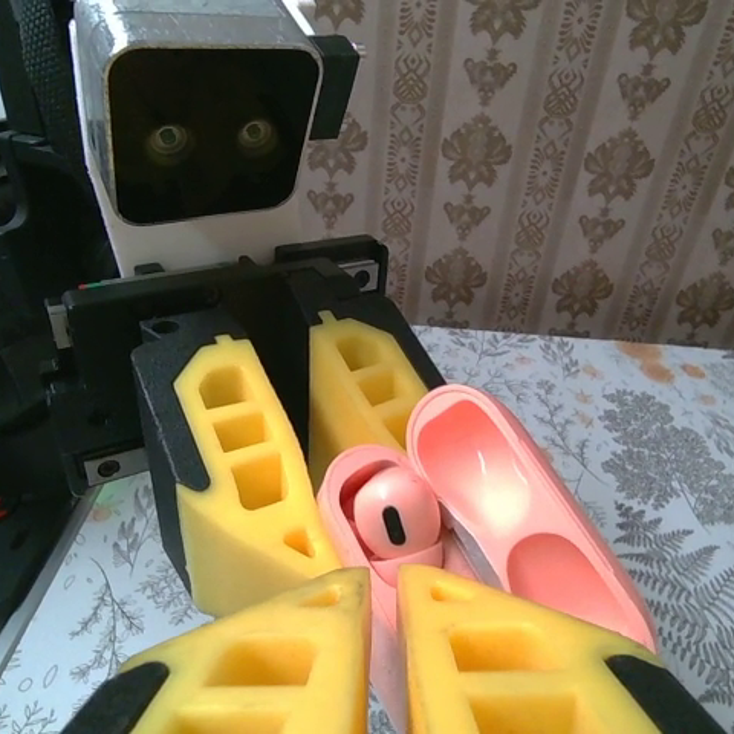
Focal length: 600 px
Could you estimate how far the earbud at pixel <396, 505> is from the camera? (in centimetres) Reply in plain English.
Answer:
The distance from the camera to the earbud at pixel <396, 505> is 10.2cm.
Horizontal and vertical move so the jaws point at the earbud at pixel <396, 505>? (in centimetres) Reply in plain English.
Answer:
In the plane perpendicular to the gripper's axis, the tool must move to align with the earbud at pixel <396, 505> by 0.2cm right and 0.7cm up.
